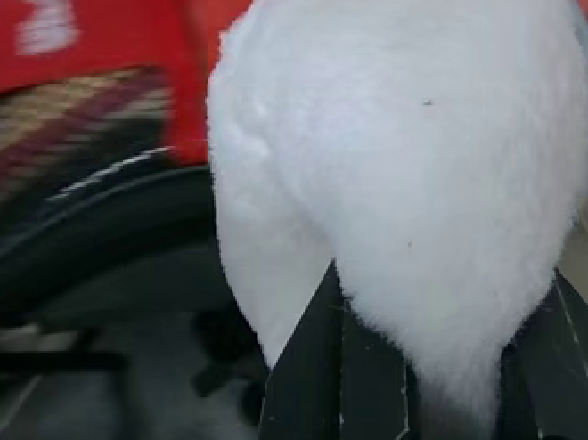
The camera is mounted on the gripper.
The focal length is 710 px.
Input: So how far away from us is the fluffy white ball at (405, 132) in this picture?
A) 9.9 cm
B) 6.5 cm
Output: B
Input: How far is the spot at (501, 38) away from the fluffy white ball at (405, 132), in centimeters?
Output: 1.4 cm
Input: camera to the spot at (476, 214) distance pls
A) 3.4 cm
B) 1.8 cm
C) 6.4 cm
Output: C
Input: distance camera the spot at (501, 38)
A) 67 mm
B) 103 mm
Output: A
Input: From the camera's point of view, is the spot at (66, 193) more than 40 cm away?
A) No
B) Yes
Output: A
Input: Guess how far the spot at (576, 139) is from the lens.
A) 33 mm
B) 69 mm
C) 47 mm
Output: B
